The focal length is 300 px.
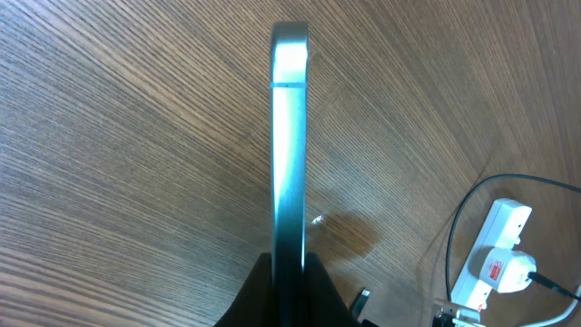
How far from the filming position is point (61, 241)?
18.5 centimetres

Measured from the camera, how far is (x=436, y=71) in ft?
0.879

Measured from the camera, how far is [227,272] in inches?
9.64

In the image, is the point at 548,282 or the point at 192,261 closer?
the point at 192,261

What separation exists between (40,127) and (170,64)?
0.079 m

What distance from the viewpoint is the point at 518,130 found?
35.3 centimetres

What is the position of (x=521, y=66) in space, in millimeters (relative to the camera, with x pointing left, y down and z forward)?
(-250, -106, 315)

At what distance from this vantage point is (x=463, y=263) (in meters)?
0.403

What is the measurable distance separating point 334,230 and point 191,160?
149 mm

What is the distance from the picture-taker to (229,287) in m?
0.250

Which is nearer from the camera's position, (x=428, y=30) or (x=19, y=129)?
(x=19, y=129)

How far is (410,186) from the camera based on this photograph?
0.305m

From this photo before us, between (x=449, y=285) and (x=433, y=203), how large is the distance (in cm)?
15.6

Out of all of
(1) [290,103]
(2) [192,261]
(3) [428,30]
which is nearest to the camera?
(1) [290,103]

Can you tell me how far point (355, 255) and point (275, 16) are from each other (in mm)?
234

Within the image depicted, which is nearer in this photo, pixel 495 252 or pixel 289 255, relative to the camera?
pixel 289 255

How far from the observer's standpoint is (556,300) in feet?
2.010

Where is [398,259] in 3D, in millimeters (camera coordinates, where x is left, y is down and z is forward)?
(-124, 109, 338)

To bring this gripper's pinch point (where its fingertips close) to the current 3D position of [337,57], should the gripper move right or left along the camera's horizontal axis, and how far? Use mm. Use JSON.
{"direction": "right", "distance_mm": 36}

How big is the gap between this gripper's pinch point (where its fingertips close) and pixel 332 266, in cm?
21.5

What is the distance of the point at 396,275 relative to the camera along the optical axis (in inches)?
13.62

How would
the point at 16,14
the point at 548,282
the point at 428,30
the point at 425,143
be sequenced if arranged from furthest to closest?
the point at 548,282, the point at 425,143, the point at 428,30, the point at 16,14

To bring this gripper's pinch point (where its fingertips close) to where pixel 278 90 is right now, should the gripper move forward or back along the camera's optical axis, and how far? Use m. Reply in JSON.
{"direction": "back", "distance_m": 0.030}

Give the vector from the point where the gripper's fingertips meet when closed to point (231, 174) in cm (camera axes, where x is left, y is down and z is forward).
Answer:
(4.3, -2.6, 12.2)

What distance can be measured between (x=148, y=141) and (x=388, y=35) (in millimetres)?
196

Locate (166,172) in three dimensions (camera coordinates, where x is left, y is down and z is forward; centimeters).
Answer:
(8.4, 0.5, 19.8)

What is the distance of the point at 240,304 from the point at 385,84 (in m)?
0.229
